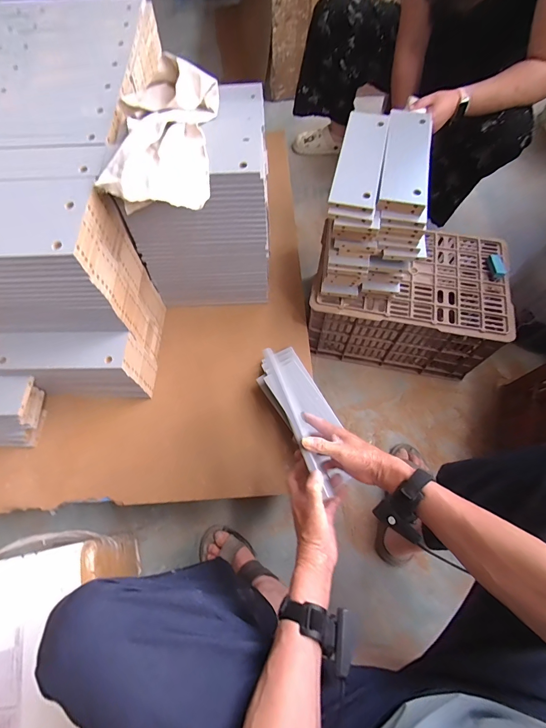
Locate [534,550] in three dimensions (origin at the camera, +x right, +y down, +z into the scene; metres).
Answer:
(0.293, 0.209, 0.386)

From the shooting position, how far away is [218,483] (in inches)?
28.11

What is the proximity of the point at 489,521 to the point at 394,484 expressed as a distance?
0.400 ft

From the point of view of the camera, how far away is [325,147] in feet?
4.07

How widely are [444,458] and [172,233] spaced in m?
0.83

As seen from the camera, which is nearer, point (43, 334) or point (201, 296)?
point (43, 334)

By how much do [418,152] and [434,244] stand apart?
244 millimetres

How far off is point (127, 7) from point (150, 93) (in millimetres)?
396

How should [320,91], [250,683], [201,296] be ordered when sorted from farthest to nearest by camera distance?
[320,91], [201,296], [250,683]

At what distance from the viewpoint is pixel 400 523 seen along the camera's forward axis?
19.64 inches

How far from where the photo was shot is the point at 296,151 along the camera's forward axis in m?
1.28

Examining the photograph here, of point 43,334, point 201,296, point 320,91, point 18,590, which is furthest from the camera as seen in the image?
point 320,91

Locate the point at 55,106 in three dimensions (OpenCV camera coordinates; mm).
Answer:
(-412, -488, 647)

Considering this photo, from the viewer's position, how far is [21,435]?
2.360 ft

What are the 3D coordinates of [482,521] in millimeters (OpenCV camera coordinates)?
(260, 195, 426)

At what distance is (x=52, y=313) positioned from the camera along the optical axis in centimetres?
65.8

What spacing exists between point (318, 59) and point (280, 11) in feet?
1.06

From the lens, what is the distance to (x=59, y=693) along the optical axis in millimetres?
354

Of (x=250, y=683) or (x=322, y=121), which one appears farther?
(x=322, y=121)

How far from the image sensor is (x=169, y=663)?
378mm

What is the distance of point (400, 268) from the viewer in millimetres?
688

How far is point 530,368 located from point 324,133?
1.03 meters
